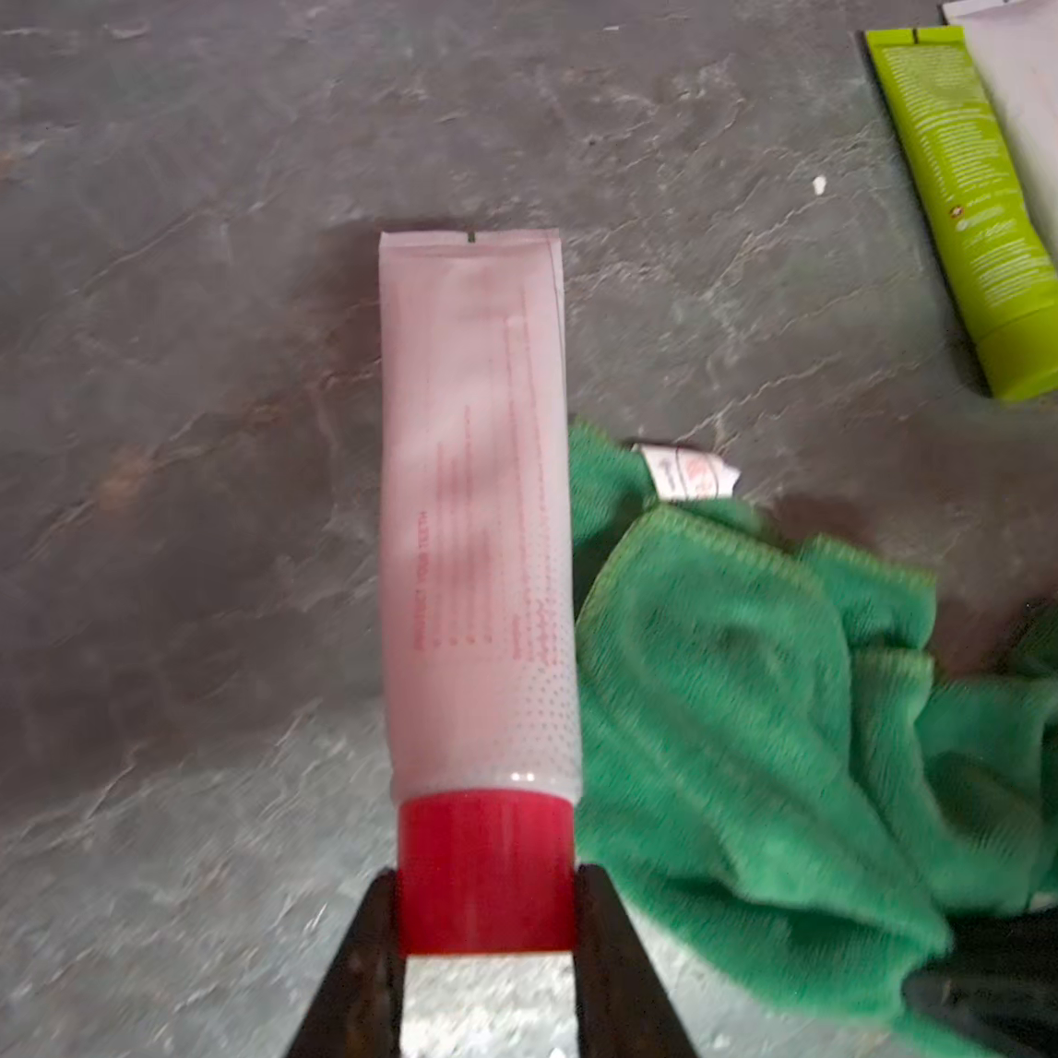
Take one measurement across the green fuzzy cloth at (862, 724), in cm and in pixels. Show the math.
Real size ≈ 12.8 cm
Edge pixels: (769, 1002), (914, 571)
Size in the image = √((914 − 769)² + (1002 − 571)²) = 455 px
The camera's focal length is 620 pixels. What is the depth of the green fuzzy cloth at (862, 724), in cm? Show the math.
Depth = focal length × real size ÷ size in the image = 620 × 12.8 ÷ 455 = 17.4 cm
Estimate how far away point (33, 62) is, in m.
0.197
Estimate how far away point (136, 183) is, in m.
0.198
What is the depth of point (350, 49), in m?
0.217
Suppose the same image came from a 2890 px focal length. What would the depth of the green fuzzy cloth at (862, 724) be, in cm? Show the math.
Depth = focal length × real size ÷ size in the image = 2890 × 12.8 ÷ 455 = 81.3 cm
